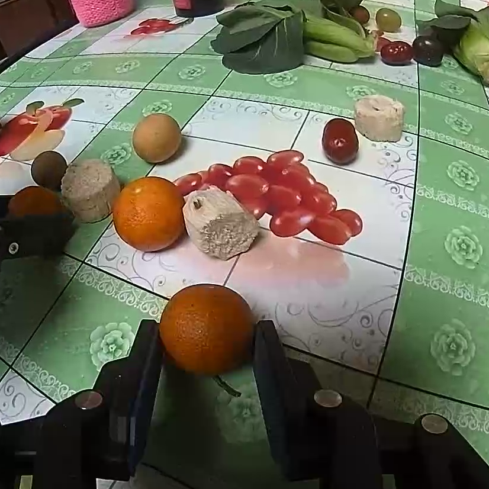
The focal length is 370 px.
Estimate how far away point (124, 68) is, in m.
0.286
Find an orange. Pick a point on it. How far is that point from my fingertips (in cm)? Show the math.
Where the fingertips would meet: pixel (207, 337), depth ≈ 12.9 cm
Orange: pixel (206, 327), depth ≈ 10.5 cm
Forward = object depth - fingertip depth = 10.5 - 12.9 = -2.4 cm
Right of the fingertips ≈ -0.1 cm
Down from the fingertips ≈ -1.0 cm
Straight-line distance = √(forward² + right² + down²) = √((-2.4)² + (-0.1)² + (-1.0)²) = 2.6 cm
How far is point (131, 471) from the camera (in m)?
0.063
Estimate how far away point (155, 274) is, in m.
0.153
